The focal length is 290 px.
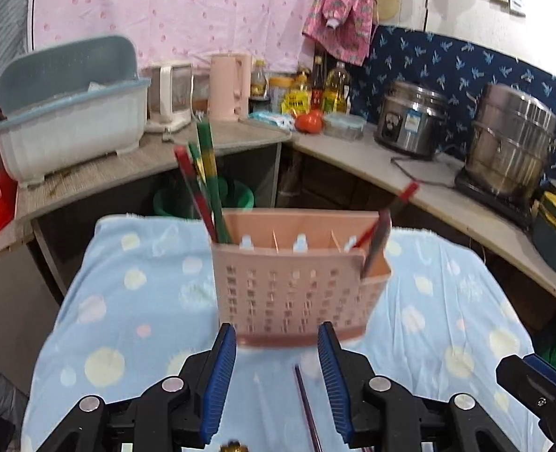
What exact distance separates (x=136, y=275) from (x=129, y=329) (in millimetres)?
95

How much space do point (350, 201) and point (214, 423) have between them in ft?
3.049

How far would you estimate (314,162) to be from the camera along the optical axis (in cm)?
100.1

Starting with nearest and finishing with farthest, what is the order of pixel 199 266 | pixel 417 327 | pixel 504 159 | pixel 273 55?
1. pixel 417 327
2. pixel 199 266
3. pixel 504 159
4. pixel 273 55

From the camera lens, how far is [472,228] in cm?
57.0

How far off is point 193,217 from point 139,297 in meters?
0.579

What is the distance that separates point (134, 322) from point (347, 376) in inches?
12.62

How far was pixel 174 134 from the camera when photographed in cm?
78.2

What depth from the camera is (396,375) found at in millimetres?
286

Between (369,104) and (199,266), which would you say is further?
(369,104)

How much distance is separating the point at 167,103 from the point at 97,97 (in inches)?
10.56

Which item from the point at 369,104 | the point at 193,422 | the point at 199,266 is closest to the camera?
the point at 193,422

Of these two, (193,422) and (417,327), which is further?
(417,327)

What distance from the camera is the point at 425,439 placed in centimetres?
5.7

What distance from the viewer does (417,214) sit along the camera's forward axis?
28.04 inches

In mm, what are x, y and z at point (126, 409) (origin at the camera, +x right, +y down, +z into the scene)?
(-44, 52, 62)

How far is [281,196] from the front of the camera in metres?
1.112

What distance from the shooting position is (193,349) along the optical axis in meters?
0.299

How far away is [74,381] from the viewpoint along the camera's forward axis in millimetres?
229

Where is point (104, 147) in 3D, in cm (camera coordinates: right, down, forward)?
(-41.2, -19.8, 58.2)

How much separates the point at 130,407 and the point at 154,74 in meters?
0.875

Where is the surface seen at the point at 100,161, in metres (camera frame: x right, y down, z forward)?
(-0.425, -0.165, 0.591)

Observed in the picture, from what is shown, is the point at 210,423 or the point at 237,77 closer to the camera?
the point at 210,423
